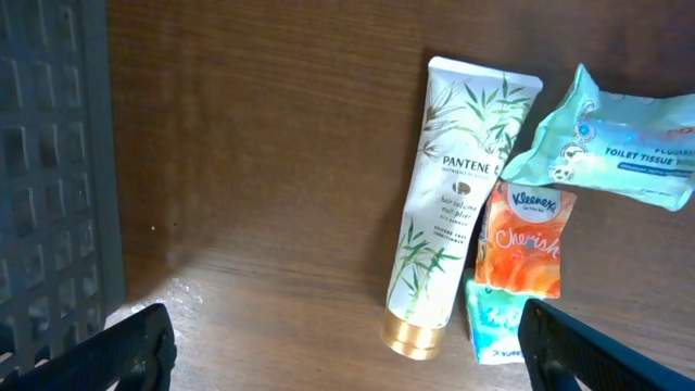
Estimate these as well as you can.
The lateral shift required before the jaws line up with the Pantene tube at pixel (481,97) is 0.089m right.
In the gripper's frame, the Pantene tube's up/down displacement from the approach line is 0.028m up.
To point right at the thin green packet at pixel (614,141), I need to shift 0.161m right and 0.009m up.
Ignoring sideways offset, the Pantene tube is ahead of the fingertips along the gripper's pointing direction by 0.169m.
To line up with the orange tissue pack, the gripper must shift right.
Along where the gripper points, the separation between its tips and the thin green packet at pixel (614,141) is 0.133m.
